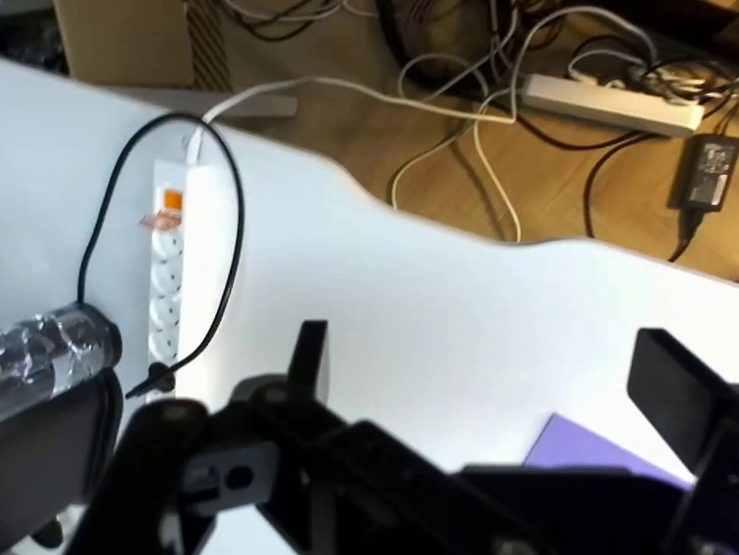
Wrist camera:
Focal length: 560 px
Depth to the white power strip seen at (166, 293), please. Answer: roughly 0.621 metres
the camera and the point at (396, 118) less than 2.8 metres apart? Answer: yep
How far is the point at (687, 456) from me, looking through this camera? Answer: roughly 0.131 metres
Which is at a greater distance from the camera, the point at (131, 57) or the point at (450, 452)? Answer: the point at (131, 57)
